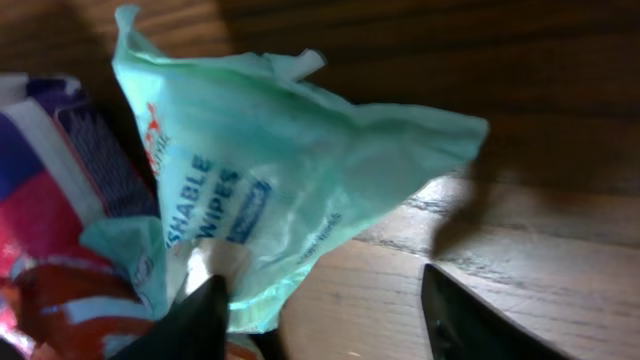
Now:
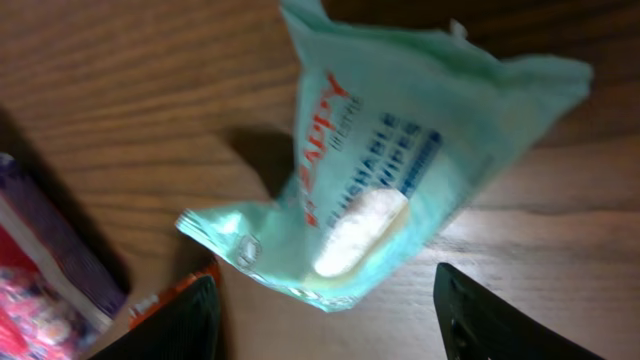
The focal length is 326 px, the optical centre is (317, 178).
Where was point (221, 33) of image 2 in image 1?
out of view
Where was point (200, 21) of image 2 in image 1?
out of view
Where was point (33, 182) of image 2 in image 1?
[106, 127]
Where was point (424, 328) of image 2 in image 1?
out of view
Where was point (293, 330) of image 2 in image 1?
out of view
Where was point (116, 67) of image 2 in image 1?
out of view
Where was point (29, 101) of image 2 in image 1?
out of view
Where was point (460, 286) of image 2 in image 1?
on the gripper
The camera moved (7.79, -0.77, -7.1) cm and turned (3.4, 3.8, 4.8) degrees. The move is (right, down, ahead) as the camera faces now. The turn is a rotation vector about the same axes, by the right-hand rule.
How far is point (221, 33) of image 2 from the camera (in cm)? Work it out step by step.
Same point in image 1: out of view, so can't triangulate
Depth ≈ 12.0 cm
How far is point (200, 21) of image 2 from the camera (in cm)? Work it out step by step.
Same point in image 1: out of view, so can't triangulate
Depth ≈ 12.1 cm
